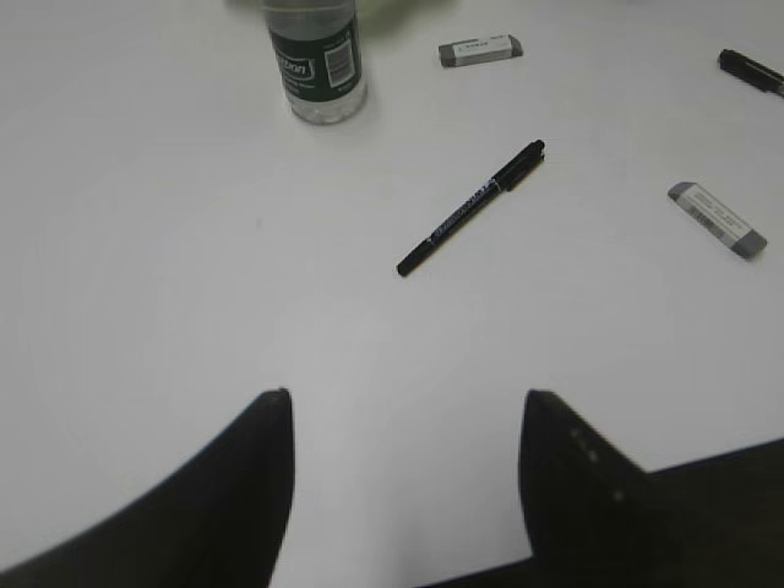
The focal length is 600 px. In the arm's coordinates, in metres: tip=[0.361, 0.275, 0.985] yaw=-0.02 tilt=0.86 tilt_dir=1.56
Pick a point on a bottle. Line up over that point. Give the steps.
Bottle: at (314, 36)
Where the gripper would land: (403, 540)
Gap right in the image ≈ -0.054 m
Gap up in the image ≈ 0.277 m
Image right, in the arm's axes = (cos(yaw), sin(yaw)) = (cos(-0.02), sin(-0.02)) = (1.000, -0.020)
Image up, in the arm's axes = (-sin(yaw), cos(yaw)) = (0.020, 1.000)
Move = gap right × image right + gap up × image up = -0.054 × (1.000, -0.020) + 0.277 × (0.020, 1.000) = (-0.048, 0.278) m
New position = tip + move = (0.361, 0.275) + (-0.048, 0.278) = (0.313, 0.553) m
Distance to move = √((-0.048)² + 0.278²) = 0.282 m
Lined up to begin with (within 0.02 m)? 0.282 ≥ 0.02, so no
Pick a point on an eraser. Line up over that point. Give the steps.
Eraser: at (496, 48)
Where the gripper would land: (403, 540)
Gap right in the image ≈ 0.071 m
Gap up in the image ≈ 0.338 m
Image right, in the arm's axes = (cos(yaw), sin(yaw)) = (cos(-0.02), sin(-0.02)) = (1.000, -0.020)
Image up, in the arm's axes = (-sin(yaw), cos(yaw)) = (0.020, 1.000)
Move = gap right × image right + gap up × image up = 0.071 × (1.000, -0.020) + 0.338 × (0.020, 1.000) = (0.078, 0.337) m
New position = tip + move = (0.361, 0.275) + (0.078, 0.337) = (0.439, 0.612) m
Distance to move = √(0.078² + 0.337²) = 0.346 m
Lined up to begin with (within 0.02 m)? 0.346 ≥ 0.02, so no
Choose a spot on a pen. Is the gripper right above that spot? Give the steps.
Pen: at (529, 158)
Where the gripper would land: (403, 540)
Gap right in the image ≈ 0.086 m
Gap up in the image ≈ 0.235 m
Image right, in the arm's axes = (cos(yaw), sin(yaw)) = (cos(-0.02), sin(-0.02)) = (1.000, -0.020)
Image up, in the arm's axes = (-sin(yaw), cos(yaw)) = (0.020, 1.000)
Move = gap right × image right + gap up × image up = 0.086 × (1.000, -0.020) + 0.235 × (0.020, 1.000) = (0.091, 0.233) m
New position = tip + move = (0.361, 0.275) + (0.091, 0.233) = (0.452, 0.508) m
Distance to move = √(0.091² + 0.233²) = 0.250 m
Lined up (within 0.02 m)? 0.250 ≥ 0.02, so no
